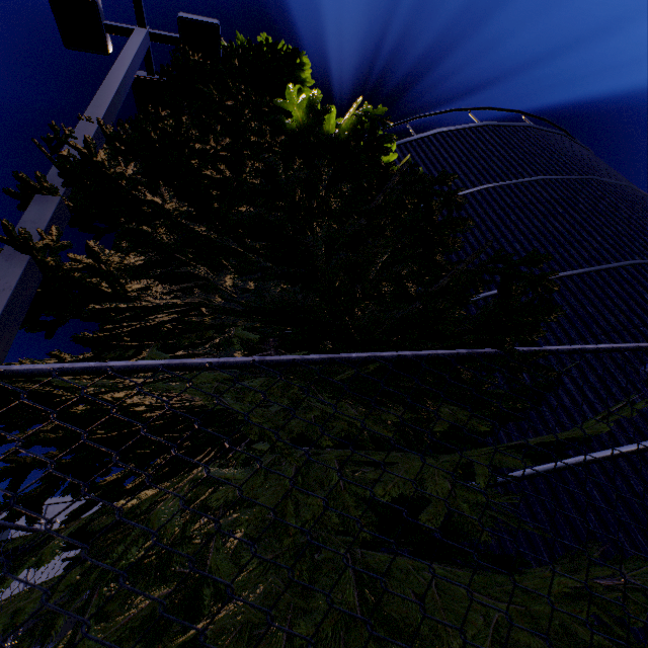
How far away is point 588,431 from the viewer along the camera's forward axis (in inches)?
76.6

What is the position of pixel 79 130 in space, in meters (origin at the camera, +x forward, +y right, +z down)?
(3.14, -2.37, -1.88)

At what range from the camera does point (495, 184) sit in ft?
26.4

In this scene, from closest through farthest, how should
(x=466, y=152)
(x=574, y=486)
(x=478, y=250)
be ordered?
(x=478, y=250) < (x=574, y=486) < (x=466, y=152)

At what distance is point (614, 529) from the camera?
163 inches

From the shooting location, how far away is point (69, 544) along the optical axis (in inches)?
120

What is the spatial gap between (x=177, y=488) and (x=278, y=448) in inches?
42.1

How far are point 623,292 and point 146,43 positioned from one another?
30.3ft

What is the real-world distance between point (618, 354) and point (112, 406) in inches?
272

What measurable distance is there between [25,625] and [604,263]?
63394 millimetres

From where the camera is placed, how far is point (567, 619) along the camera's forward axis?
1.45 m

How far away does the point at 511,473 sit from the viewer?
480 cm

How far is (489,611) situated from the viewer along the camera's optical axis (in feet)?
5.55

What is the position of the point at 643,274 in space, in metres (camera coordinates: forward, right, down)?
(6.16, 6.07, -0.93)

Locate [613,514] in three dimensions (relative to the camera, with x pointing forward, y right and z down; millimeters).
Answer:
(4207, 3753, 2478)

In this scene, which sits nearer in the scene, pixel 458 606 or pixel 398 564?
pixel 458 606

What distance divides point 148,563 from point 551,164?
11.4m

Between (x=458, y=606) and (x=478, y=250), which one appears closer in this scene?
(x=478, y=250)

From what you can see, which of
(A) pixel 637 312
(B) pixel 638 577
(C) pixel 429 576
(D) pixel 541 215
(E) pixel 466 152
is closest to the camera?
(B) pixel 638 577

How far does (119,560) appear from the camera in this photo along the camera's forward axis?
1.69 meters

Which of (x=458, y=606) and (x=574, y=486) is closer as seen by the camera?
(x=458, y=606)

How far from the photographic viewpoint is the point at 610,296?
5918 mm

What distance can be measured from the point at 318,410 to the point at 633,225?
8.95m
